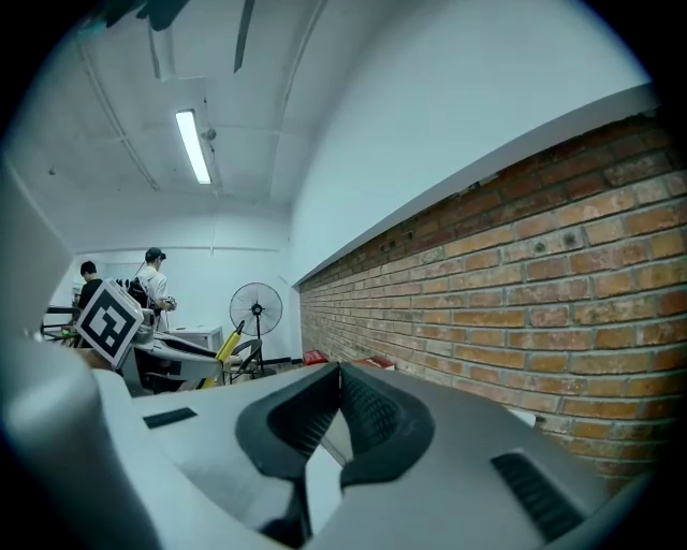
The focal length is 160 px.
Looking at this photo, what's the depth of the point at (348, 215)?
0.87 meters
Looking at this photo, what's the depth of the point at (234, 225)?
2.53 meters
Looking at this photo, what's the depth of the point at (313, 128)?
1.52 meters
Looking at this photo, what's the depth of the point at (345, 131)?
0.92 meters
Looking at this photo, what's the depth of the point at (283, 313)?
2.65 meters
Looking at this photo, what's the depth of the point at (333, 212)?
1.06 meters
